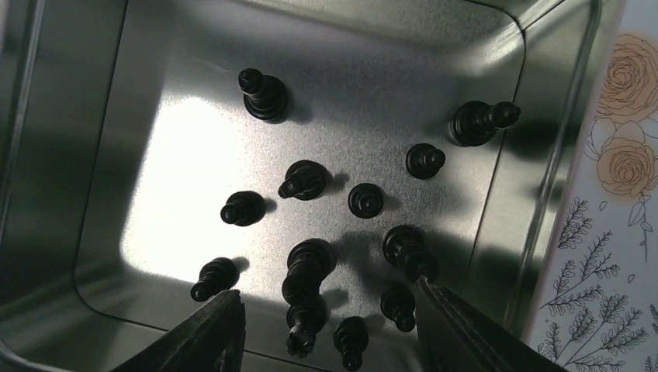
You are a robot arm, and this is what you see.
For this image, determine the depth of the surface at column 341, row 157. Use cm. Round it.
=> 15
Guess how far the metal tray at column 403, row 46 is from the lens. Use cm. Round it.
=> 15
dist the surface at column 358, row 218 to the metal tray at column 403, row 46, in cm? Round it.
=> 8
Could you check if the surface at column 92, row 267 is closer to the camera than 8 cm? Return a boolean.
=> False
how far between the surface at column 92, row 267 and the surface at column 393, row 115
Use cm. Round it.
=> 16
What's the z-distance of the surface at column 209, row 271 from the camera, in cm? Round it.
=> 15
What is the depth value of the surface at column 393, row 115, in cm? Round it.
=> 15
